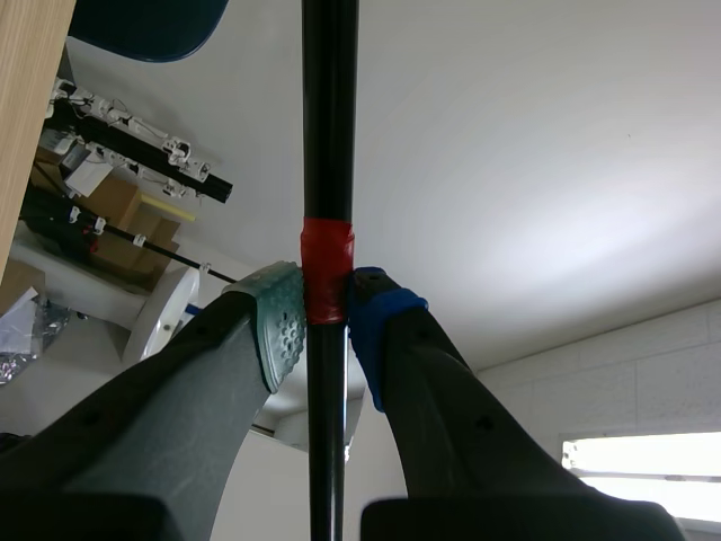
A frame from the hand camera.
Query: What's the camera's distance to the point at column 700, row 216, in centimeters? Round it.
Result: 134
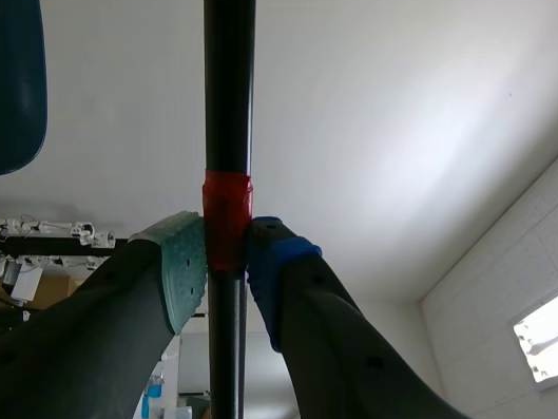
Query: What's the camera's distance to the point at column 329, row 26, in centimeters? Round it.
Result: 124
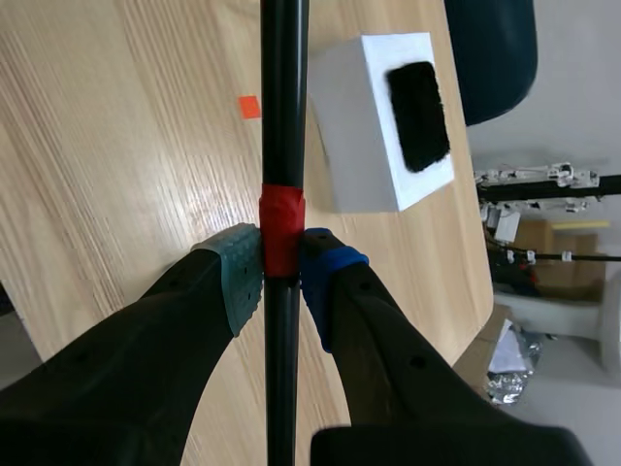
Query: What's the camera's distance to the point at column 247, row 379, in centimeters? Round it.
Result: 34
